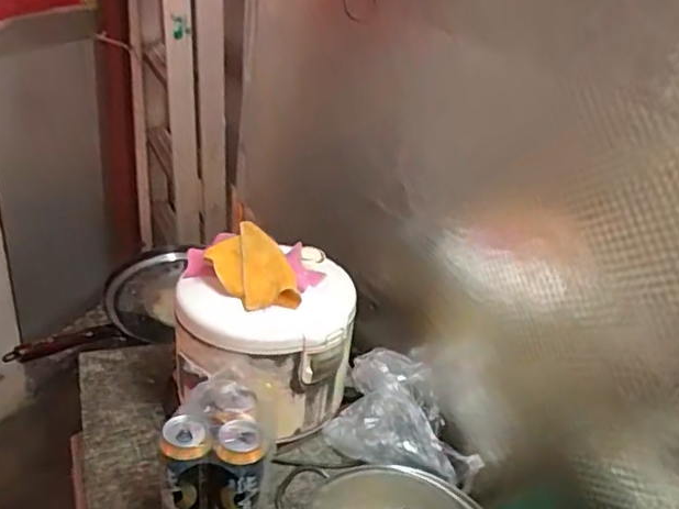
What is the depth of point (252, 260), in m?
0.88
